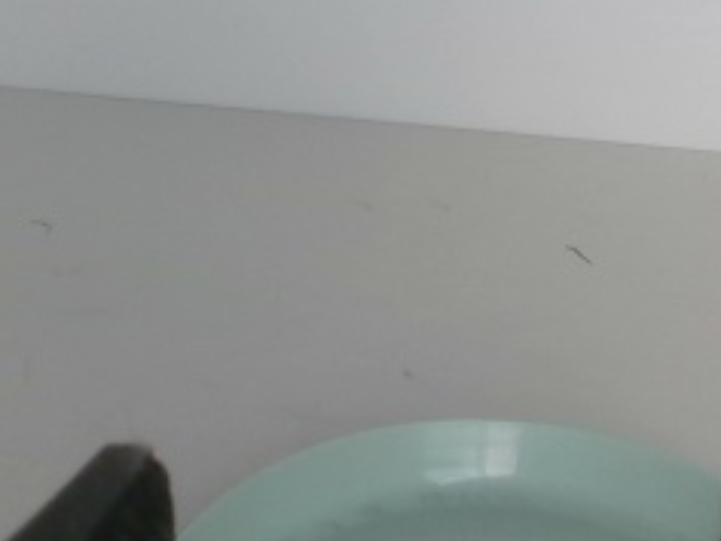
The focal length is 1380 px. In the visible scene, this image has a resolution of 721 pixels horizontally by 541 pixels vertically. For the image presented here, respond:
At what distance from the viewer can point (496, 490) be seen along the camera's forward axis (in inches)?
16.16

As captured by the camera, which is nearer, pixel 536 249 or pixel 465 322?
pixel 465 322

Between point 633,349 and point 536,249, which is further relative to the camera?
point 536,249

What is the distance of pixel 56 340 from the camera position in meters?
0.485

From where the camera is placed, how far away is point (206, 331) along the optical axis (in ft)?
1.631

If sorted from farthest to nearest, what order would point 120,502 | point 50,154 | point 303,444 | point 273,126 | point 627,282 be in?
point 273,126
point 50,154
point 627,282
point 303,444
point 120,502

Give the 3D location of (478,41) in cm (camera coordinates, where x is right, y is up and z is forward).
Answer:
(5.5, 10.8, 64.3)

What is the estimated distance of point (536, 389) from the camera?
1.563ft

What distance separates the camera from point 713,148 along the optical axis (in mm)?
659

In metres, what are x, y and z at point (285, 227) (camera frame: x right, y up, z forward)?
(-0.031, 0.018, 0.569)

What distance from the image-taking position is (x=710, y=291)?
54.2 centimetres

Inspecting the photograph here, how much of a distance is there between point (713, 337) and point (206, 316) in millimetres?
187

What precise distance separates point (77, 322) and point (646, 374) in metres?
0.201

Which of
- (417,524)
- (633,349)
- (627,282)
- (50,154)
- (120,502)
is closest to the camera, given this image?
(120,502)

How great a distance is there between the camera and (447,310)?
1.705 ft

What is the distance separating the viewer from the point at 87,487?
10.6cm

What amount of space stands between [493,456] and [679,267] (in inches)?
7.05

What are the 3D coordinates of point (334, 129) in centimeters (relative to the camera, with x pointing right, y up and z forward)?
(-1.2, 6.7, 65.5)

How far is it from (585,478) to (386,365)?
0.098m

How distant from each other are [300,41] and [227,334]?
0.673 ft

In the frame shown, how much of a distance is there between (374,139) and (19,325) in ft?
0.706

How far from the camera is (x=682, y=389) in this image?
0.481m

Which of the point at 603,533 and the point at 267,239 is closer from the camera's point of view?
the point at 603,533
